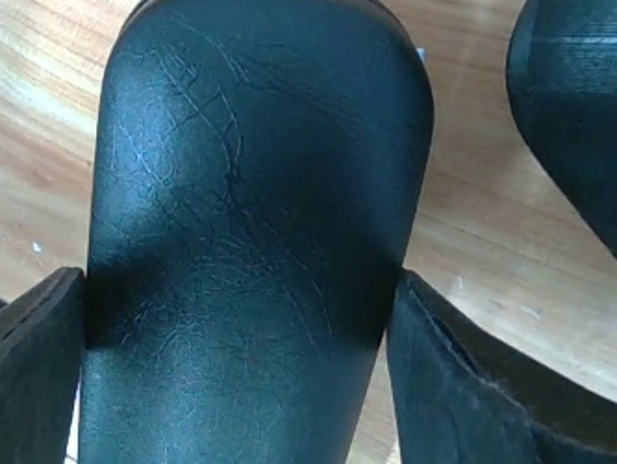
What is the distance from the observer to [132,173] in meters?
0.126

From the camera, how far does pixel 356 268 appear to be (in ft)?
0.432

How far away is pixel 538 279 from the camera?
154 millimetres

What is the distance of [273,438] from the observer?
0.478 ft

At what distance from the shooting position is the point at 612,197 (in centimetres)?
11.1

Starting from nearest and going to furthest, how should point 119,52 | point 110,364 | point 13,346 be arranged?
point 13,346
point 119,52
point 110,364

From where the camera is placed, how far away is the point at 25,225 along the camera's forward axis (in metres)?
0.211

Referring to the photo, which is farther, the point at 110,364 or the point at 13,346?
the point at 110,364

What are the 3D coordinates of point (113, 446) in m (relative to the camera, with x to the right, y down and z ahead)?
(-0.041, 0.045, 0.152)

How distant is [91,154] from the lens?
19.0 cm

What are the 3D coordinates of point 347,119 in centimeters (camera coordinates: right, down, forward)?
(0.6, -1.9, 12.0)

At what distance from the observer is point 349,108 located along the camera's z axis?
0.392 ft

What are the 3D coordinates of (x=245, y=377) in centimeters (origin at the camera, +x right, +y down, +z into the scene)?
(-1.2, 2.8, 13.9)

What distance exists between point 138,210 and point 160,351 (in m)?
0.029

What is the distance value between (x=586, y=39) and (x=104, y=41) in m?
0.117

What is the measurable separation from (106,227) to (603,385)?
10.8cm

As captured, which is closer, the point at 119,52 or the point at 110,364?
the point at 119,52

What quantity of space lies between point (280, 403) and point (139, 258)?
0.130 ft

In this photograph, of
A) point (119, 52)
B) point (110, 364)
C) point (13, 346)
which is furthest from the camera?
point (110, 364)

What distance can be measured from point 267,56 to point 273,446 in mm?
78

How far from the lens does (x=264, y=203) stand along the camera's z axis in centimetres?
12.5

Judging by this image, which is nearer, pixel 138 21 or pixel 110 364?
pixel 138 21

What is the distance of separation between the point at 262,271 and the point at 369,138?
3.1 cm
